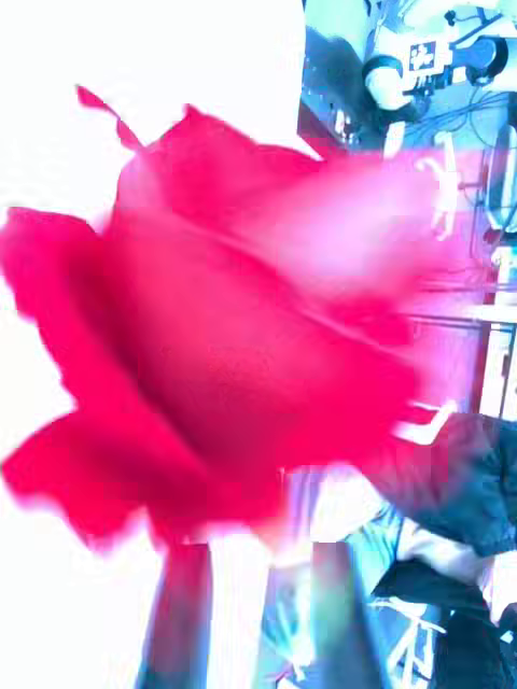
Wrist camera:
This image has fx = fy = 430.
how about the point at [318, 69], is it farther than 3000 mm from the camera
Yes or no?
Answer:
No.
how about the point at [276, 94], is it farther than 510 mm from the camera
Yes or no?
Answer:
No.
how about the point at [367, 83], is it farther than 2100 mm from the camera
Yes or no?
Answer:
No.
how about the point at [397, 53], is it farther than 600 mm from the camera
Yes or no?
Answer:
Yes.
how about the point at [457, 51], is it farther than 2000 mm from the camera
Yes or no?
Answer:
No.
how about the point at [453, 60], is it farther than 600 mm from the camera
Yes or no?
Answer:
Yes.
